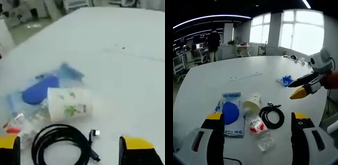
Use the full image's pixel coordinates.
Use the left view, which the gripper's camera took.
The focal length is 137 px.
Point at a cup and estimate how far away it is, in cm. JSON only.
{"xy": [68, 104], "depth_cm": 24.2}
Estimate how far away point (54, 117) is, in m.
0.239
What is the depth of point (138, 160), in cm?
6.1
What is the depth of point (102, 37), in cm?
53.2
